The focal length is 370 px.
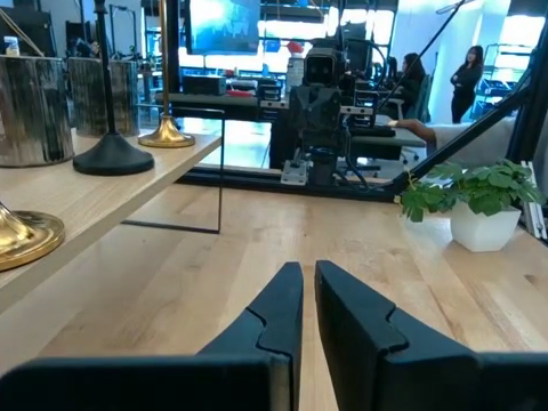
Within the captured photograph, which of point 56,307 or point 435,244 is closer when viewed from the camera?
point 56,307

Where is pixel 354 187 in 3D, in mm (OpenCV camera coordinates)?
(164, -36, 758)

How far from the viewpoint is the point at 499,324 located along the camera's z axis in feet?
1.290

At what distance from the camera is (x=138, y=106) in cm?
46.8

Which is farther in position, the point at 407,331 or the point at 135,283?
the point at 135,283

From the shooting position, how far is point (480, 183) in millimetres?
510

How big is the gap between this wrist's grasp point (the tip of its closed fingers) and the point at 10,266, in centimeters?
14.1

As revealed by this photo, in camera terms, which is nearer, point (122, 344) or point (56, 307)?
point (122, 344)

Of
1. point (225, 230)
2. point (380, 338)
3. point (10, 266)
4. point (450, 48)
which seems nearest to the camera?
point (380, 338)

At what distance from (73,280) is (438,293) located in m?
0.428

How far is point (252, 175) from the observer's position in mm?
806

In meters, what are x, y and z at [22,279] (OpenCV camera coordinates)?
(-0.115, 0.034, 0.165)

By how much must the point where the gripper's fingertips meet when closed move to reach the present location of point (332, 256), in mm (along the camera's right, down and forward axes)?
(72, 50, 404)

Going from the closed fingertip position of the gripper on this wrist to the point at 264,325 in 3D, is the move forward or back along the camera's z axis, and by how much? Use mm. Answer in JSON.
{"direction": "back", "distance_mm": 43}

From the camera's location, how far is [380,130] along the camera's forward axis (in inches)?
41.70

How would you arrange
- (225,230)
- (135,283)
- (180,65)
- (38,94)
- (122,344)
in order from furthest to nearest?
(180,65) → (225,230) → (135,283) → (122,344) → (38,94)

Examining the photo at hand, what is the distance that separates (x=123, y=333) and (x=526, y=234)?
2.126ft

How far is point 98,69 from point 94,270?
23.5 cm

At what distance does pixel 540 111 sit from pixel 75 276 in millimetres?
767

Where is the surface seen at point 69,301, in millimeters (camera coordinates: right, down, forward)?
(-214, 101, 379)

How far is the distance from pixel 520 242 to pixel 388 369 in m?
0.666

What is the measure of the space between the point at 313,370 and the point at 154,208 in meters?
0.422

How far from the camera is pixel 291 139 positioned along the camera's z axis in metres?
1.088

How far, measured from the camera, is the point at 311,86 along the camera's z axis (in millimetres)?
554

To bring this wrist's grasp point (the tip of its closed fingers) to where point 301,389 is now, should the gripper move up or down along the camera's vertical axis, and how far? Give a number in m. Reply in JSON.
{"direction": "down", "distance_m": 0.128}

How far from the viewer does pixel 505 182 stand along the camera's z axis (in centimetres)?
49.2

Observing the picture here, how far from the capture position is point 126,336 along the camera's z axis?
1.108 ft
